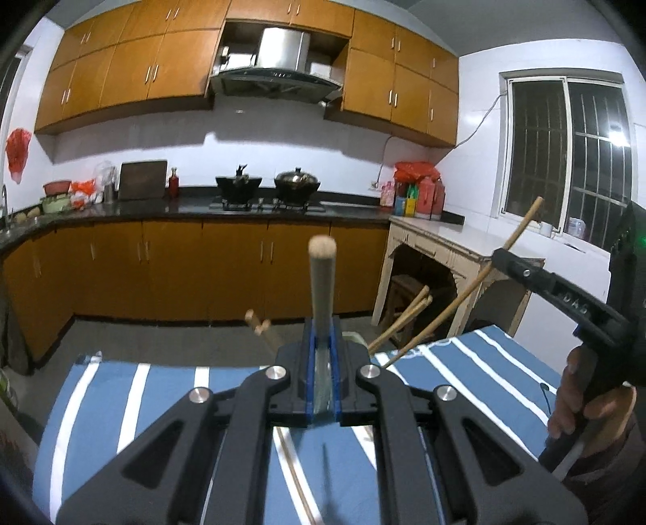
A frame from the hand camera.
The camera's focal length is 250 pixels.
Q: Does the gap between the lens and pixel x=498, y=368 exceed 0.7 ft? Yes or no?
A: Yes
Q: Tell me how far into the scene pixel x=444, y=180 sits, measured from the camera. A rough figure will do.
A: From the viewpoint of this photo, pixel x=444, y=180 is 7 ft away.
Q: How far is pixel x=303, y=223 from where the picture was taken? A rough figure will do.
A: Looking through the camera, pixel x=303, y=223 is about 5 ft away.
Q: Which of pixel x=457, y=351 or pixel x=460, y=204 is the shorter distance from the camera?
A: Comparing pixel x=457, y=351 with pixel x=460, y=204, the nearer to the camera is pixel x=457, y=351.
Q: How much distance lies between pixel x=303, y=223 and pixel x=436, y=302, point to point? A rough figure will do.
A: The real-world distance between pixel x=303, y=223 and pixel x=436, y=302 is approximately 3 ft.
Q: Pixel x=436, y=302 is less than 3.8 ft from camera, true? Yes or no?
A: No
